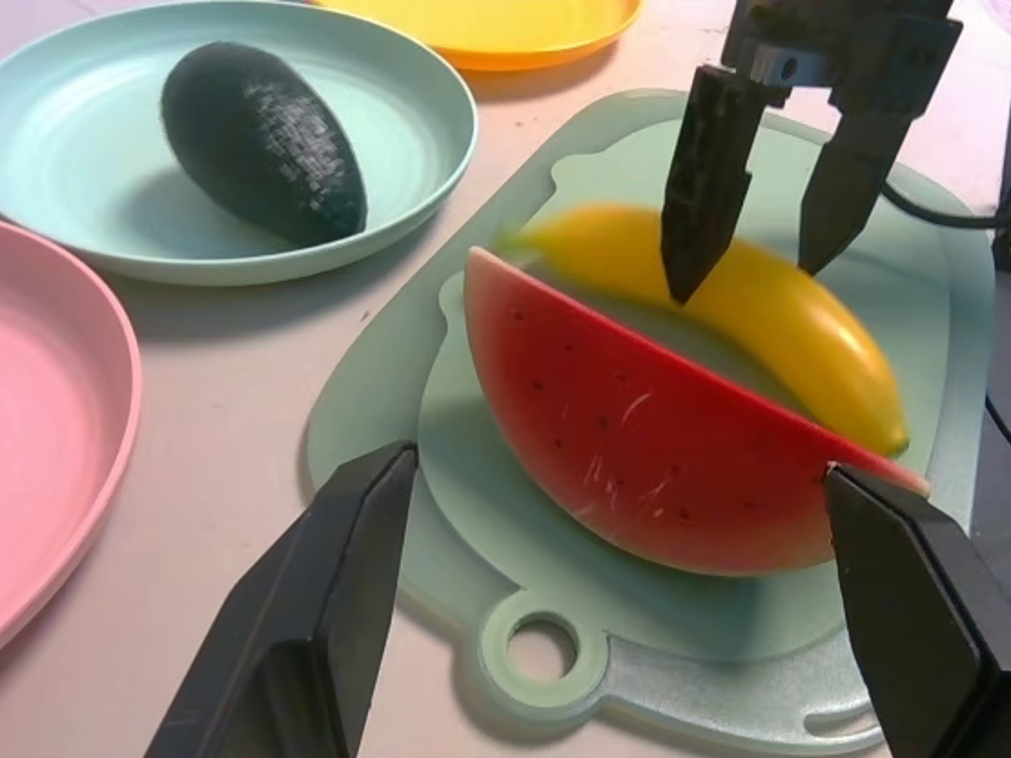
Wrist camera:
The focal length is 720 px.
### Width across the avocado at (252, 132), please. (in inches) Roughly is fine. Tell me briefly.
Roughly 2 inches.

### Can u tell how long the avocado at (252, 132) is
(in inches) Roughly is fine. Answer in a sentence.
I'd guess 3 inches.

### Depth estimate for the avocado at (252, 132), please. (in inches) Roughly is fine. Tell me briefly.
Around 9 inches.

